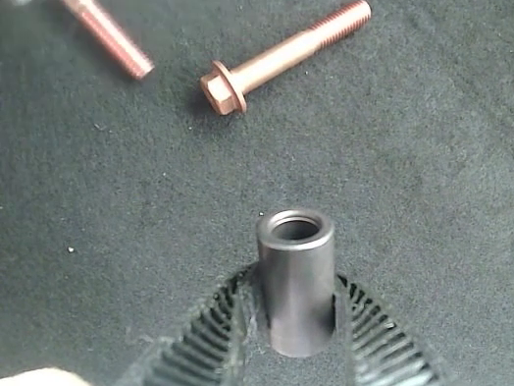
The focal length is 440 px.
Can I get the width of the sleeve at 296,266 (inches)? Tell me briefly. 0.8 inches, roughly.
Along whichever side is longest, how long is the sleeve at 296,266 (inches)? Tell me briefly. I'd guess 1.6 inches.
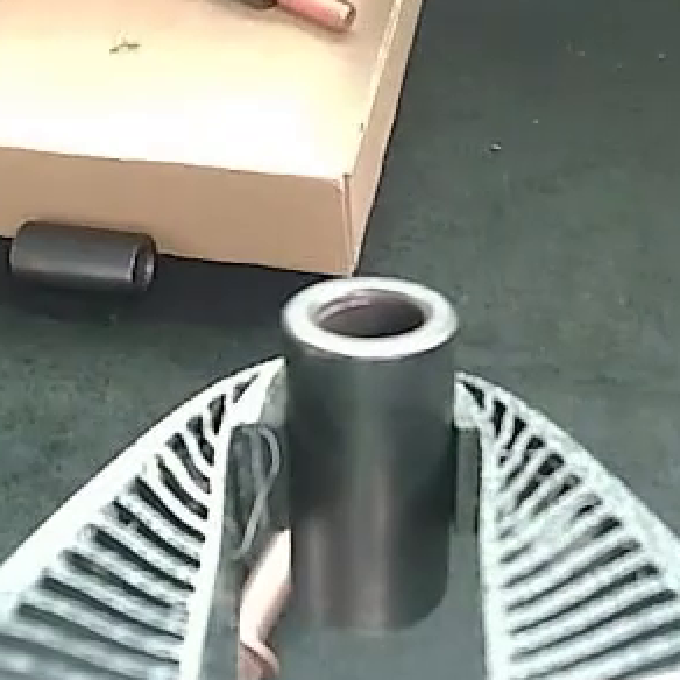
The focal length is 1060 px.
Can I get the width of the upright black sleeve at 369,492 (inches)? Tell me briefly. 0.7 inches, roughly.
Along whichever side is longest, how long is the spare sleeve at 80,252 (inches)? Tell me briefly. I'd guess 1.5 inches.
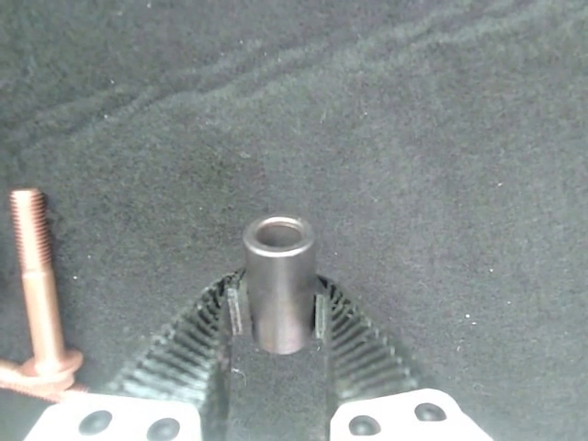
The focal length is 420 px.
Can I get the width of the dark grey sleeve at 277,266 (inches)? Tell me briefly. 0.8 inches, roughly.
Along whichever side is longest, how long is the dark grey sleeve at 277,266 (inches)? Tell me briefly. I'd guess 1.6 inches.
